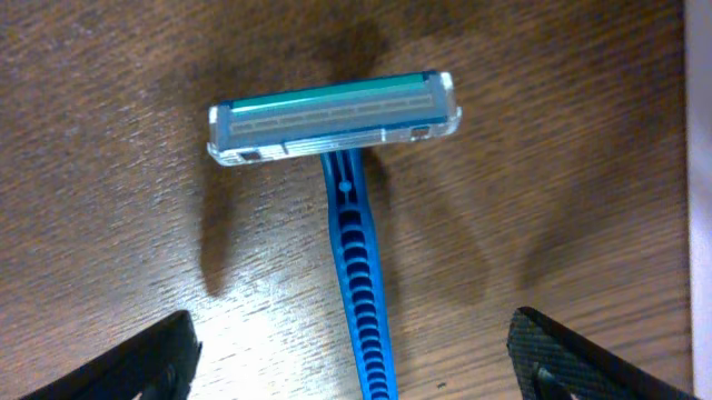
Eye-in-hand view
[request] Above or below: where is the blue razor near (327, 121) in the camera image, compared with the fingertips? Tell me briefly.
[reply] The blue razor near (327, 121) appears above the fingertips in the camera image.
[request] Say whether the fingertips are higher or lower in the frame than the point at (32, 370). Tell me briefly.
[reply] In the frame, the fingertips appear higher than the point at (32, 370).
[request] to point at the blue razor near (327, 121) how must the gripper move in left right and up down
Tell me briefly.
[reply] 4 mm left and 57 mm up, roughly.
